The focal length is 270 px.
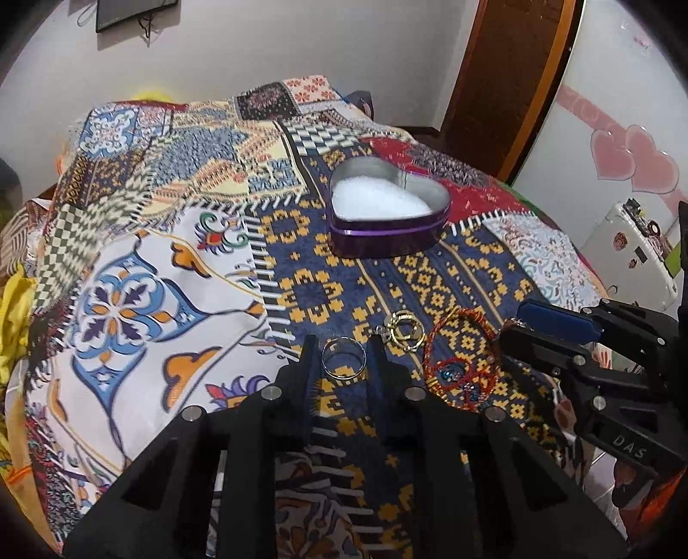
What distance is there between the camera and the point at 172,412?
0.271 feet

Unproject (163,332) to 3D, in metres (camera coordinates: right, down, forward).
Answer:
(-0.099, 0.030, 0.117)

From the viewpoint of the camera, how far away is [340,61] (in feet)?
3.774

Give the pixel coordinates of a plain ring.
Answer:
[344,358]

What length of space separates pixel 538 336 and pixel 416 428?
0.288ft

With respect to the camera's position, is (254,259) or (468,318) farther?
(254,259)

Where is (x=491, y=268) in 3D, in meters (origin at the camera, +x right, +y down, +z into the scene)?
(0.113, -0.006, 0.183)

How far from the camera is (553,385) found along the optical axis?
0.118 m

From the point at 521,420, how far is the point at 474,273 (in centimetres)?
11.1

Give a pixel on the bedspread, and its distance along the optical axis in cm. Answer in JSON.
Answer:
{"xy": [172, 275], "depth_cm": 14.2}

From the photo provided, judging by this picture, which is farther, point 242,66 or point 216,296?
point 242,66

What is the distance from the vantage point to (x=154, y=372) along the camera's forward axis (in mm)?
91

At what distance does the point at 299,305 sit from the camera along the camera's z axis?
16.0 centimetres

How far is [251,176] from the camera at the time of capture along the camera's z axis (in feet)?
0.793

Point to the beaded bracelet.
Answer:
(457, 361)

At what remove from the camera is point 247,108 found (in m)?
0.554

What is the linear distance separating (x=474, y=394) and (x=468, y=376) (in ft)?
0.039

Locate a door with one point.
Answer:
(515,78)

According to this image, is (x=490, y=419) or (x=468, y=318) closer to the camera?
(x=490, y=419)

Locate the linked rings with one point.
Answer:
(403, 330)

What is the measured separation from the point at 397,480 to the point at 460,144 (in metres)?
2.181

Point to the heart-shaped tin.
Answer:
(388,215)

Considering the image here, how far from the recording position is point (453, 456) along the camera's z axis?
51 mm
